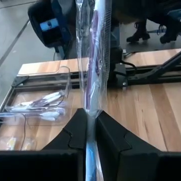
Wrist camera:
<question>What's the depth of the handle @ (90, 113) in this frame?</question>
<answer>Approximately 0.10 m</answer>
<question>What's the depth of the surface at (158, 70) in this frame?</question>
<answer>Approximately 0.52 m</answer>
<question>What's the depth of the surface at (178, 23) in this frame?</question>
<answer>Approximately 1.84 m</answer>
<question>What's the depth of the surface at (71, 79) in this frame?</question>
<answer>Approximately 0.62 m</answer>
<question>What's the depth of the surface at (147, 33) in this frame?</question>
<answer>Approximately 2.17 m</answer>
<question>What's the depth of the surface at (16, 24) in this frame?</question>
<answer>Approximately 3.38 m</answer>
<question>Depth estimate for the surface at (2, 61), please.</question>
<answer>Approximately 2.48 m</answer>
